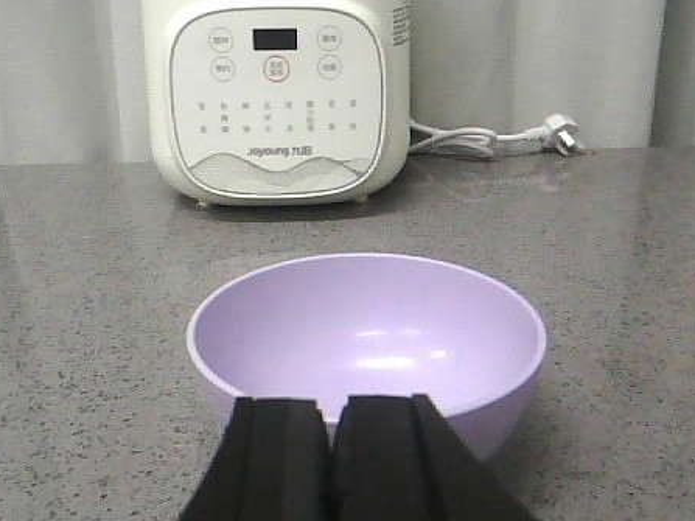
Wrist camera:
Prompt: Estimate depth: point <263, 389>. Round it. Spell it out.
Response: thirty-two centimetres

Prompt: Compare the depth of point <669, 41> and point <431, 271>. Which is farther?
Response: point <669, 41>

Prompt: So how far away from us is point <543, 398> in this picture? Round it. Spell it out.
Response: thirty-five centimetres

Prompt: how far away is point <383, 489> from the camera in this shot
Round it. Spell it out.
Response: nine centimetres

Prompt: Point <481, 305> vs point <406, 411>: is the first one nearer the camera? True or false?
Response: false

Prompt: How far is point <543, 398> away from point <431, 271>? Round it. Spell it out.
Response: eight centimetres

